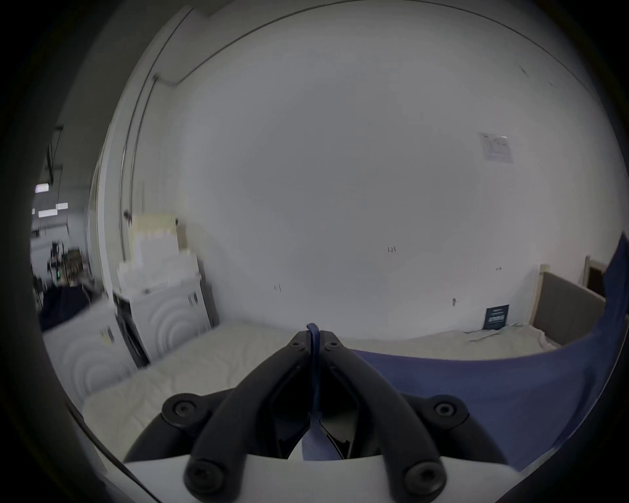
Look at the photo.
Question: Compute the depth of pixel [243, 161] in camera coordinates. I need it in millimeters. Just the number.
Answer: 1031

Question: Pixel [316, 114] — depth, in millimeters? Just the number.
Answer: 836

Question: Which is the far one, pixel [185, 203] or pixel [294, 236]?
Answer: pixel [185, 203]

